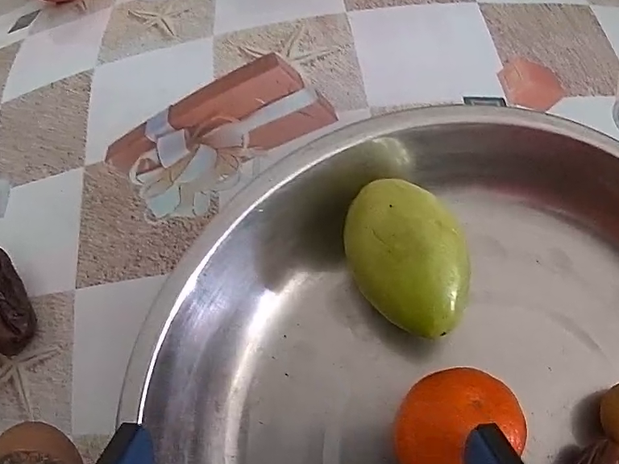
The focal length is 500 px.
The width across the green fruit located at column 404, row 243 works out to 4.9 centimetres.
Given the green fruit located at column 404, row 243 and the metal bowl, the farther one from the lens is the metal bowl.
